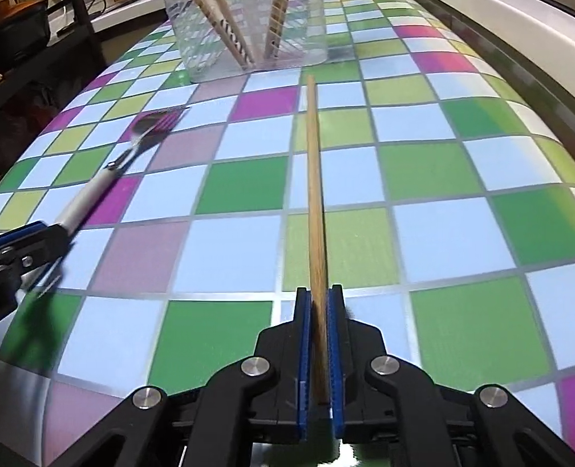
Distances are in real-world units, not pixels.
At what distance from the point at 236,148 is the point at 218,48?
0.15 meters

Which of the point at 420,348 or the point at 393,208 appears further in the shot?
the point at 393,208

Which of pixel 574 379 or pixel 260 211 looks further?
pixel 260 211

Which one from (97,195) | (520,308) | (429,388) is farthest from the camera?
(97,195)

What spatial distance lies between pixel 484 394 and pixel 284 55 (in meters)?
0.31

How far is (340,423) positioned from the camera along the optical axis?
0.219 ft

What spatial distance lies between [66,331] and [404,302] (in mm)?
156

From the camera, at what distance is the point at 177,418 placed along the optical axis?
0.231ft

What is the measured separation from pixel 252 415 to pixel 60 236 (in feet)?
0.55

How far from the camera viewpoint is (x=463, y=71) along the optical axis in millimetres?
238

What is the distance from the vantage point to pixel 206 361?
0.407ft

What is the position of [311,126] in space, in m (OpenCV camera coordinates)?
(0.015, -0.069, 0.217)

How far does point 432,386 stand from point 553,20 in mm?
327

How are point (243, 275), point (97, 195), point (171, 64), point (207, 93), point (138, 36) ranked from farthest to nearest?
point (138, 36) → point (171, 64) → point (207, 93) → point (97, 195) → point (243, 275)

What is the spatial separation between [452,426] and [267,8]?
0.32 meters

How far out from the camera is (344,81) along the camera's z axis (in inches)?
10.13

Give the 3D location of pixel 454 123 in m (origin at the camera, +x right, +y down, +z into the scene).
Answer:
(0.104, -0.068, 0.193)

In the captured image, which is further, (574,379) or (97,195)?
(97,195)

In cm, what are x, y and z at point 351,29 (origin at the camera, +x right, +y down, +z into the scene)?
(7.0, -23.5, 35.0)

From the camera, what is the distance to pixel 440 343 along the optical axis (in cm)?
11.1

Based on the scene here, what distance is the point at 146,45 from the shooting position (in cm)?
46.9

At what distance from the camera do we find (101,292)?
0.16 metres

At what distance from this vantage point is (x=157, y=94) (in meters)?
0.31
